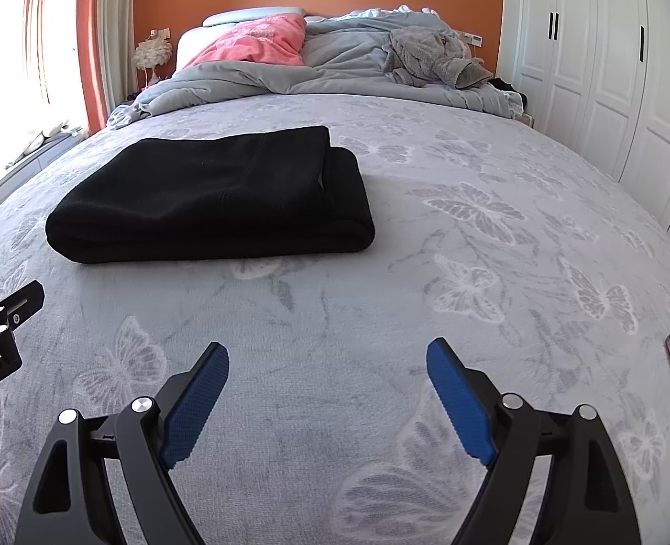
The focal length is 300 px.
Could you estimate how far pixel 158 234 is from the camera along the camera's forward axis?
7.61 inches

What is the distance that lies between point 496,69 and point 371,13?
110.2 centimetres

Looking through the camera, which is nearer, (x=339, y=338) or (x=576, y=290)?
(x=339, y=338)

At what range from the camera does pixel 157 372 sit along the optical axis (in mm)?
143

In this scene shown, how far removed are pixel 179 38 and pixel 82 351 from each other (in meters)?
2.24

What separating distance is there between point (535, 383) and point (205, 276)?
24.2 centimetres

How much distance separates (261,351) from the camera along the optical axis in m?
0.16

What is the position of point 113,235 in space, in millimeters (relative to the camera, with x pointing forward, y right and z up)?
(188, -180, 28)

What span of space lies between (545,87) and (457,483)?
2.21 metres

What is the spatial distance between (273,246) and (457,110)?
1010 millimetres

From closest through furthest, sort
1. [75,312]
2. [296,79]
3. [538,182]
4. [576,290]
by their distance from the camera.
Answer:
[75,312]
[576,290]
[538,182]
[296,79]

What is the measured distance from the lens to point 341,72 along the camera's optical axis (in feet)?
3.25

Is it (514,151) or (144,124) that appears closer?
(514,151)

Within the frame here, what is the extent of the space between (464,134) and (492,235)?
1.511 ft

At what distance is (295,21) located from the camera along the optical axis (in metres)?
0.96

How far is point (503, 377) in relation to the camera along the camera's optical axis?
15.2 cm

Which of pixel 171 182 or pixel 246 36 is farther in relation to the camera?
pixel 246 36

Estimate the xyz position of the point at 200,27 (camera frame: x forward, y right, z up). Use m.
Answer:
(1.191, -0.818, 1.501)

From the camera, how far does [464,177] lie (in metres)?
0.38

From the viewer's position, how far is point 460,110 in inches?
35.05

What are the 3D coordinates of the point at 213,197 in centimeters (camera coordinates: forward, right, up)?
(19.7, -8.9, 5.4)

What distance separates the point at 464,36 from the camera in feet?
4.58

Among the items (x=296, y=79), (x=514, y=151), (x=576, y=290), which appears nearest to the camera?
(x=576, y=290)
